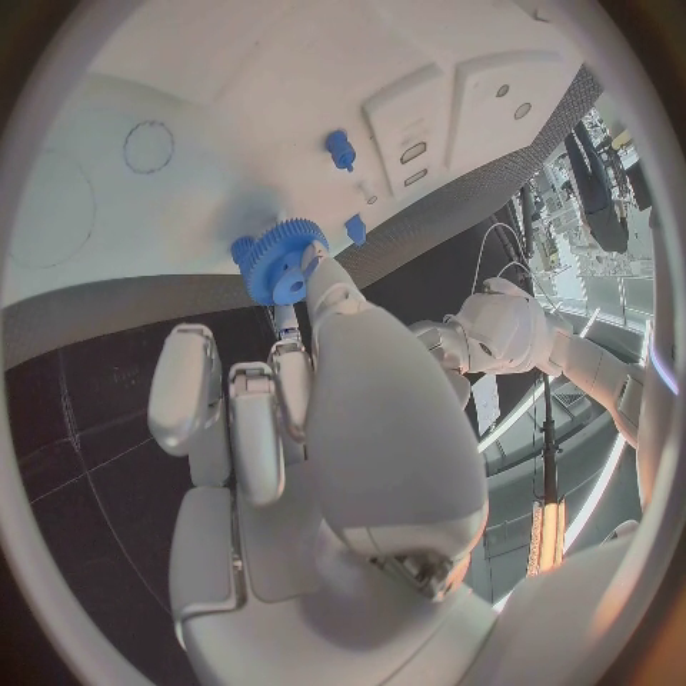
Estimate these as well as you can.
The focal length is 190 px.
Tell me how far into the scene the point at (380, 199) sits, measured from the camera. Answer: 7.3 inches
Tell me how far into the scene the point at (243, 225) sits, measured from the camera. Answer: 5.0 inches
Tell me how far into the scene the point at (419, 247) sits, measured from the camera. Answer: 19.2 inches
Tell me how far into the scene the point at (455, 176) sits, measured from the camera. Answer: 7.2 inches
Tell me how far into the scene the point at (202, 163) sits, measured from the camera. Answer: 2.6 inches
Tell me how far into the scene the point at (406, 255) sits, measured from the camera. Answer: 19.9 inches
